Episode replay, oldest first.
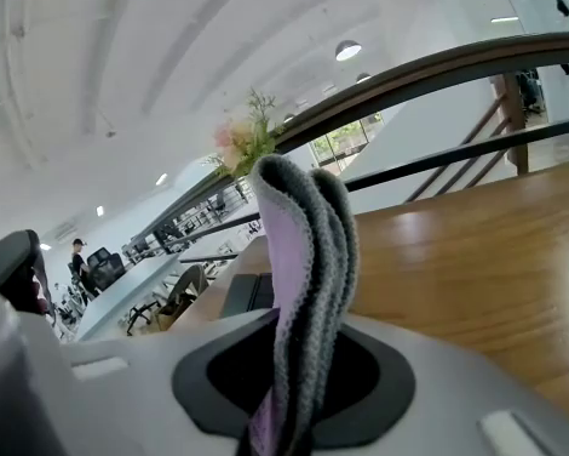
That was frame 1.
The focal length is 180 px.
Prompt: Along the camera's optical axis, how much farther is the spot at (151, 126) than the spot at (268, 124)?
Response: The gap is 3.64 m.

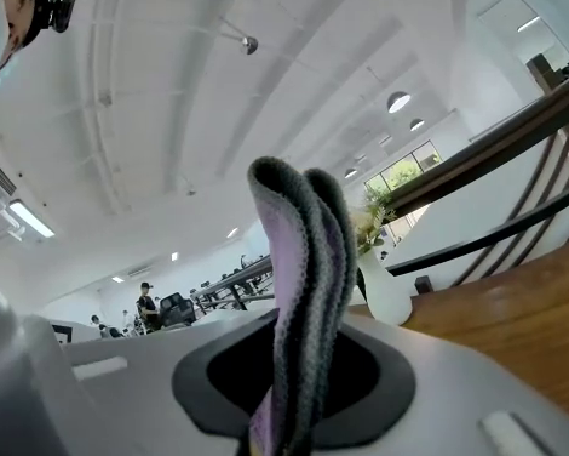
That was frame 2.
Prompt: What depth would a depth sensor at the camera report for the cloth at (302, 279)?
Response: 0.08 m from the camera.

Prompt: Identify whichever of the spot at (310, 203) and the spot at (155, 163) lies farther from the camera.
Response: Probably the spot at (155, 163).

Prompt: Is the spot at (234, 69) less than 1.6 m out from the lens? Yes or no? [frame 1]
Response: no

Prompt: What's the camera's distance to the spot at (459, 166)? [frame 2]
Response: I'd estimate 0.32 m.

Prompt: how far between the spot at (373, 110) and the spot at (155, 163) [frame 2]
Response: Roughly 5.78 m.

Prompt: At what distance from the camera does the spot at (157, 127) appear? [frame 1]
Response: Its depth is about 4.08 m.

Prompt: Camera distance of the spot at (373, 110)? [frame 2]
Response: Maybe 4.34 m.

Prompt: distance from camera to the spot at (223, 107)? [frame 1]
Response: 4.96 m or so.

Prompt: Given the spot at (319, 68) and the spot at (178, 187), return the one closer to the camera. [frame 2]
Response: The spot at (319, 68) is in front.

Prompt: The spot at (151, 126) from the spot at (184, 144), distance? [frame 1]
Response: I get 1.08 m.

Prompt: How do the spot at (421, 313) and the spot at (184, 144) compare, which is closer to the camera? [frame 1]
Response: The spot at (421, 313) is closer.

